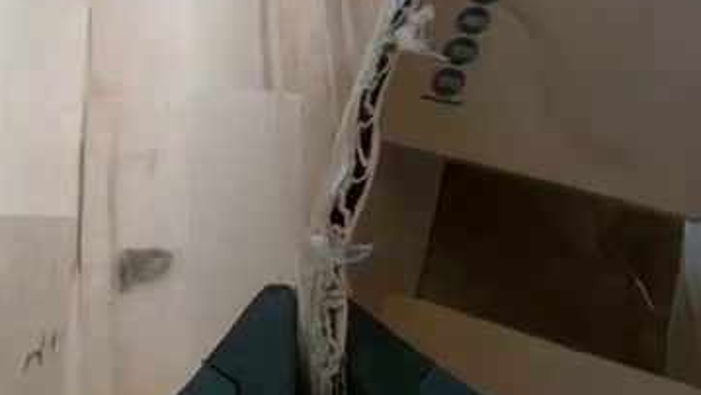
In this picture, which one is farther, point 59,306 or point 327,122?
point 327,122

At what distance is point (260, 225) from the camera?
24.9 cm

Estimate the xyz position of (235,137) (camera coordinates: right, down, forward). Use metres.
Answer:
(-0.047, -0.024, 0.257)

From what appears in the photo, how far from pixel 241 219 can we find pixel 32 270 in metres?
0.081

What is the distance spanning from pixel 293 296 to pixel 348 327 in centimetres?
1.4

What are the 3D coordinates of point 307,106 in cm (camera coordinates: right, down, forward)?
(-1.9, -3.8, 27.1)

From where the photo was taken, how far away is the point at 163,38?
260 mm

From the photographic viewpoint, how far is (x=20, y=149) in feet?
0.751

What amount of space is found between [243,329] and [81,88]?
7.61 inches

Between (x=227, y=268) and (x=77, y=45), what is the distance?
0.110 meters

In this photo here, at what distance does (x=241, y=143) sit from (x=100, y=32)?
0.075 m

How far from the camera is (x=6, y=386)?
0.671ft

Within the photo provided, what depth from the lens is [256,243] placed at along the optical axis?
0.811 feet

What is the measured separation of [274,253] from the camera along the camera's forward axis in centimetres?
24.8

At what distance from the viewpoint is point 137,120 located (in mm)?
246

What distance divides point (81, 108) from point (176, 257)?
0.071 m

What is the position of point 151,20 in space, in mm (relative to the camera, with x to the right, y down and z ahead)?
(-84, -75, 260)

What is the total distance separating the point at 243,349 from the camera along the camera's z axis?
0.078m

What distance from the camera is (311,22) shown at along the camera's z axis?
11.16 inches
